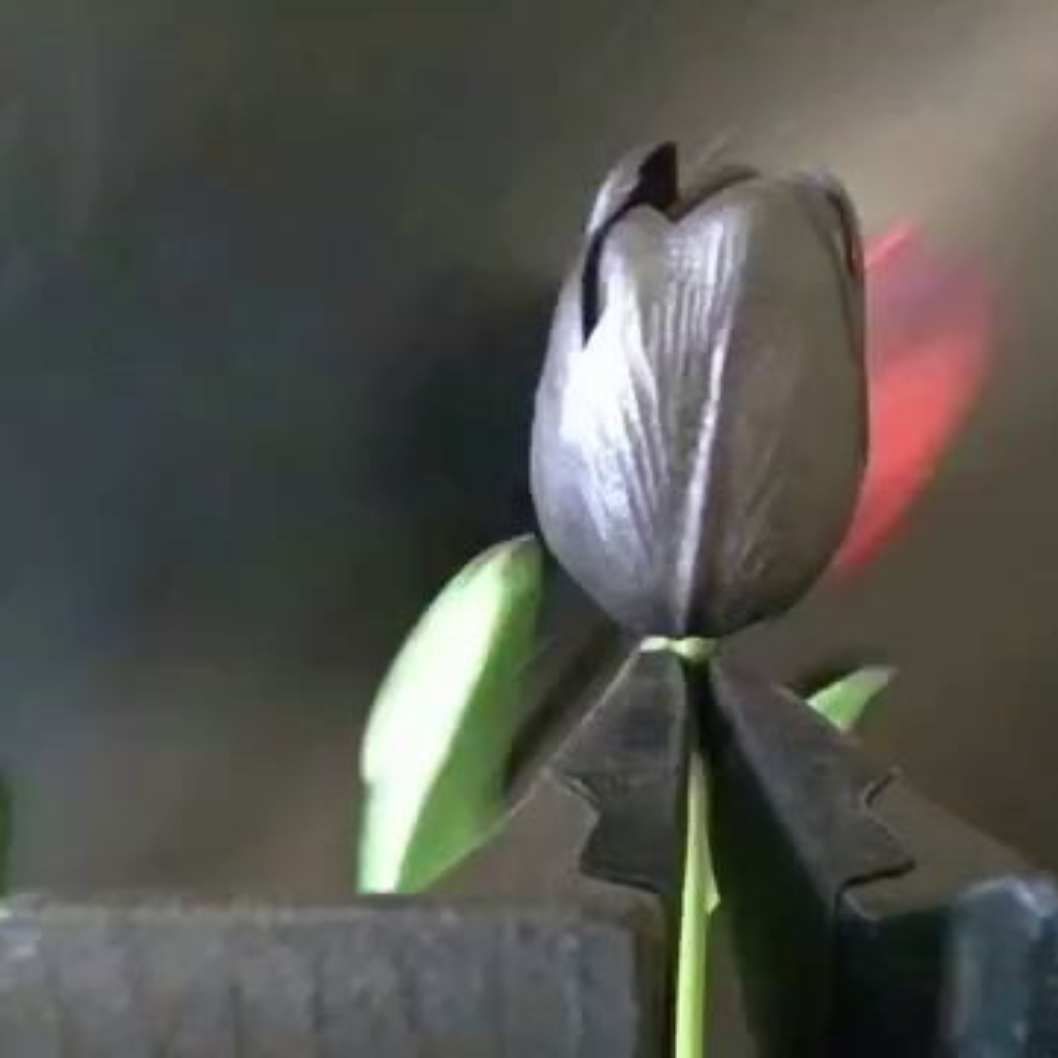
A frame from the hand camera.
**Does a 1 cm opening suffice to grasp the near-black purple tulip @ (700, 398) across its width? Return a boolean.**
False

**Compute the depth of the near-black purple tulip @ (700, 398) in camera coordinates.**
About 8.5 cm from the camera.

